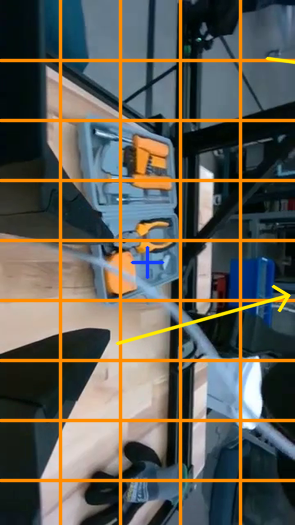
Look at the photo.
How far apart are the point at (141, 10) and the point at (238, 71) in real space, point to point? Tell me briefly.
Looks like 160.3 centimetres.

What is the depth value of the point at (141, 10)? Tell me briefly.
Roughly 152.3 centimetres.

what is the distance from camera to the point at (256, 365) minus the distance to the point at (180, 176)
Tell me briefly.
100.6 centimetres behind.

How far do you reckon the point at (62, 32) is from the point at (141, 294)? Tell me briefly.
Just about 44.0 centimetres.

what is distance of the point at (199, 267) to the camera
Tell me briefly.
The point at (199, 267) sits about 60.3 centimetres away.

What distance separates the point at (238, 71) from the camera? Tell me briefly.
Roughly 269.5 centimetres from the viewpoint.

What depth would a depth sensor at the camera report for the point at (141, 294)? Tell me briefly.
About 45.1 centimetres.

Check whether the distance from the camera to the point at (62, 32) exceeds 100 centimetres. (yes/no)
no

